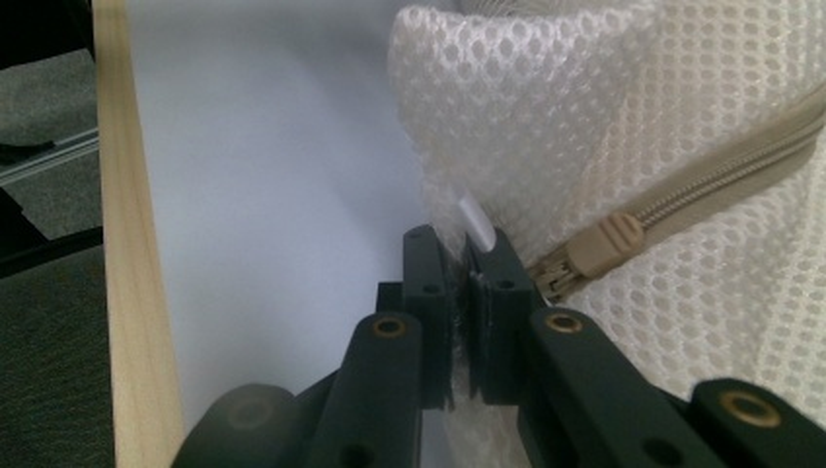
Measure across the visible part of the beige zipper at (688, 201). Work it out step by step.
True size ≈ 1.4 cm
Edges: (674, 175), (699, 219)
Apparent size = √((699 − 674)² + (219 − 175)²) = 51 px
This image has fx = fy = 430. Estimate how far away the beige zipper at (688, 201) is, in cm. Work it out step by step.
Distance = focal length × true size / apparent size = 430 × 1.4 / 51 = 11.8 cm
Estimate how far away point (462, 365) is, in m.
0.09
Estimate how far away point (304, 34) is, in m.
0.21
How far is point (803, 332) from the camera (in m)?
0.11
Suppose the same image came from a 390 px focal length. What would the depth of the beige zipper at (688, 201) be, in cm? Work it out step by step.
Distance = focal length × true size / apparent size = 390 × 1.4 / 51 = 10.7 cm
